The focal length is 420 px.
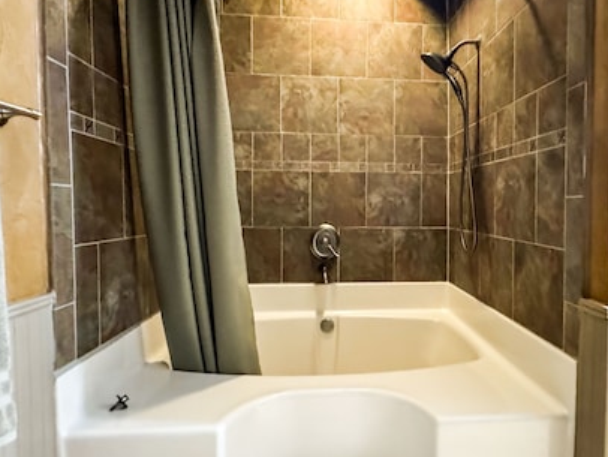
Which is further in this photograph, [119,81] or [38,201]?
[119,81]

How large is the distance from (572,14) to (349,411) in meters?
1.38

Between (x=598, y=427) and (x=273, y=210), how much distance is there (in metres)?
1.74

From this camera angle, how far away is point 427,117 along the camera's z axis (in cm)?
230

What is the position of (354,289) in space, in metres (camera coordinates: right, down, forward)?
(0.29, 0.34, 2.34)

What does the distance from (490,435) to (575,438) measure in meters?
0.25

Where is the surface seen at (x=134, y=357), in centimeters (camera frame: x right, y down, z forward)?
(-62, 48, 169)

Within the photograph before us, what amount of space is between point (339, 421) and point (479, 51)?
1.67 metres

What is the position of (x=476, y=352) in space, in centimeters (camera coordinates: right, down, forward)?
(73, 52, 169)

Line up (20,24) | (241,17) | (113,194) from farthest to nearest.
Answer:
(241,17) → (113,194) → (20,24)

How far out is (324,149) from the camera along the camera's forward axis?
2314 millimetres

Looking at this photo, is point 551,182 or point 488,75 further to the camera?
point 488,75

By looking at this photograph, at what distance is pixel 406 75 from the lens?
228 cm

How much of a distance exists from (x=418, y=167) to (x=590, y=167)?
1273 mm

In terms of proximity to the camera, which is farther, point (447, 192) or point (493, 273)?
point (447, 192)

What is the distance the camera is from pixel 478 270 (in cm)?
187

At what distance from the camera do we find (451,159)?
227cm

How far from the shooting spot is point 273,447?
137 cm

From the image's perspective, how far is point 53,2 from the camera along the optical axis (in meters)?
1.25

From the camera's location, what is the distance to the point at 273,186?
2.35 metres

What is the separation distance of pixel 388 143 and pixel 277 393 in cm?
148

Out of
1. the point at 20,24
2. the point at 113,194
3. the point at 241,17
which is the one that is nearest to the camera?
the point at 20,24

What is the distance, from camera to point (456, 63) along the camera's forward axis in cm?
210
